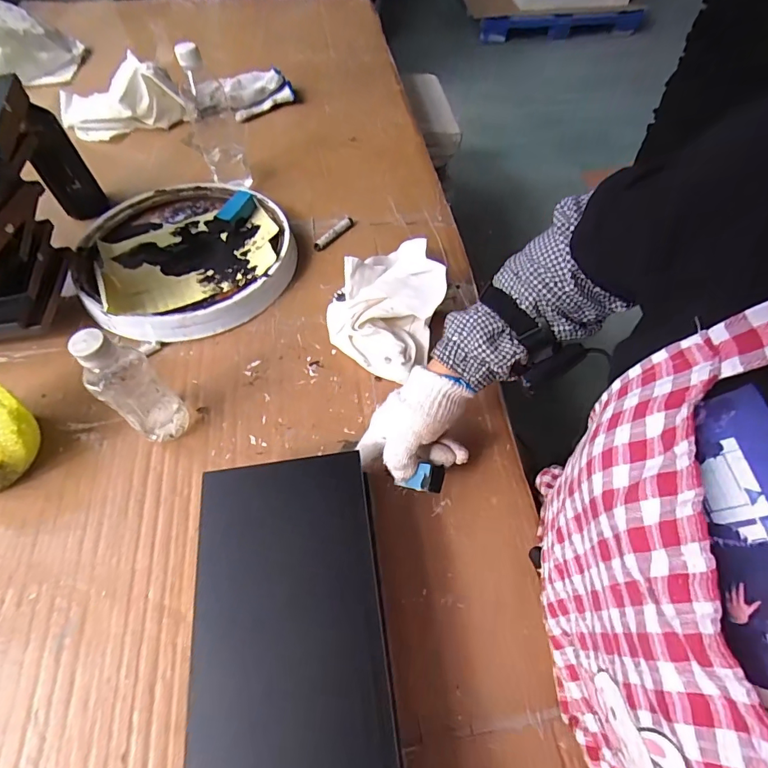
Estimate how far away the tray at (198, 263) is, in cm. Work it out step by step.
Edges: (71, 262), (297, 262)
Real size ≈ 33.0 cm
Size in the image = 297 - 71 = 226 px
Focal length ≈ 450 px
Depth = focal length × real size / size in the image = 450 × 33.0 / 226 = 65.7 cm
